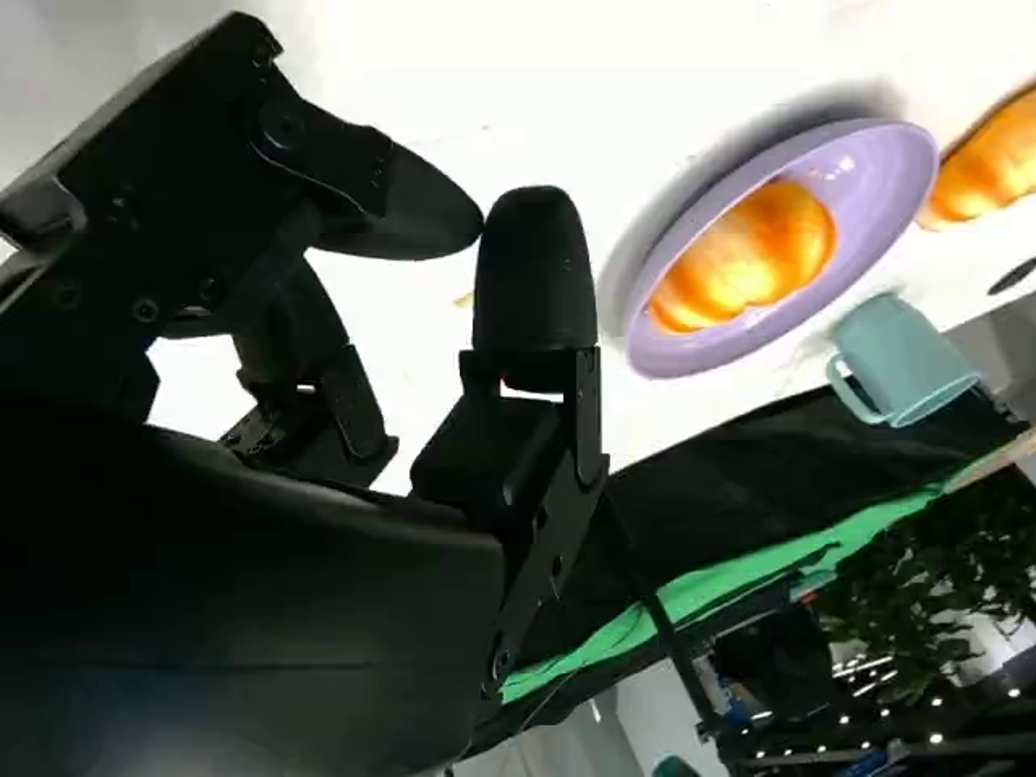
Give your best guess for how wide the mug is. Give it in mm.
93 mm
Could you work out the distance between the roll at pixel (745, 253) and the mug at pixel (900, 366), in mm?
287 mm
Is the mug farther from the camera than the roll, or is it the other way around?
the mug
